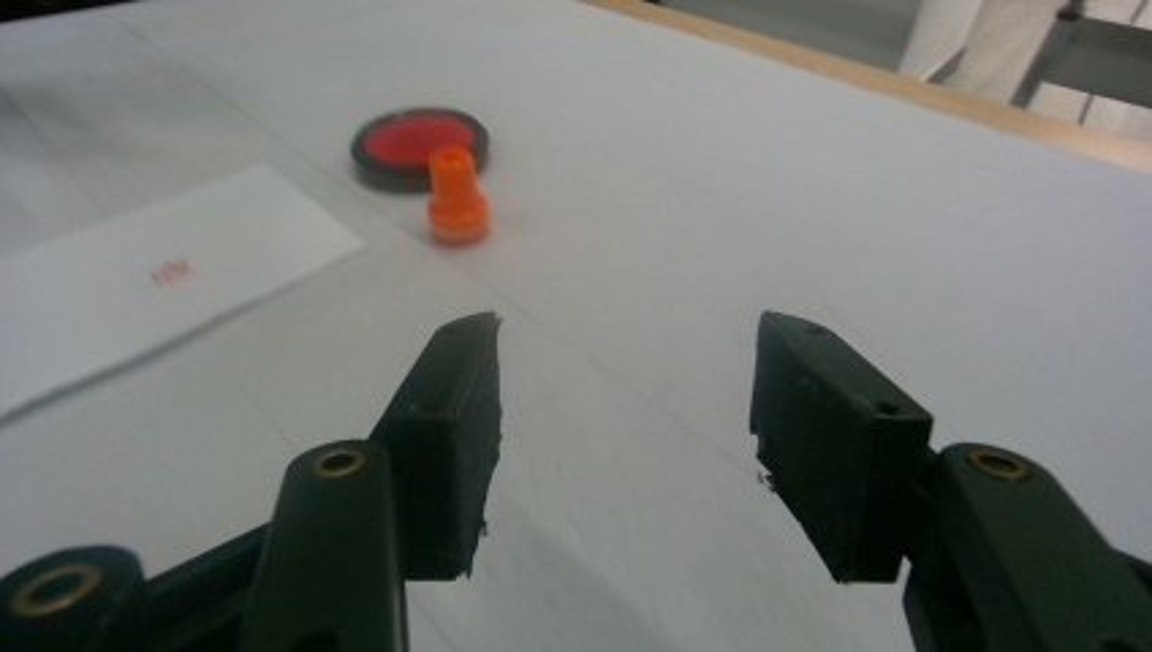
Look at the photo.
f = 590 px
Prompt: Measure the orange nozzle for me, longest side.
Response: 1.6 in

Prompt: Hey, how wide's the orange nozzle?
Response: 0.8 in

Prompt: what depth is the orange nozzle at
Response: 9.8 in

